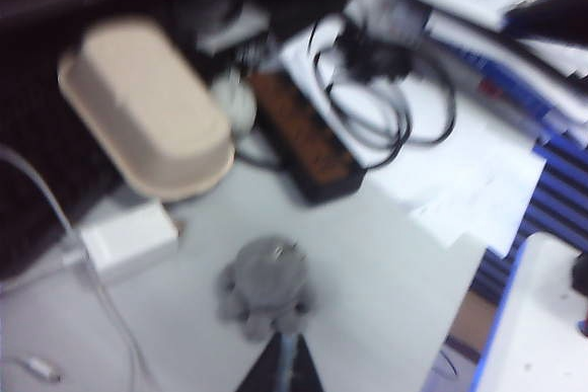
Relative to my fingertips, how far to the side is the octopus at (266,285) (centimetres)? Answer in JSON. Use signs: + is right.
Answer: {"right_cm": -4.7}
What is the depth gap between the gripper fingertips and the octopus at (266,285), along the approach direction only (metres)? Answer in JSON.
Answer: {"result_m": 0.213}
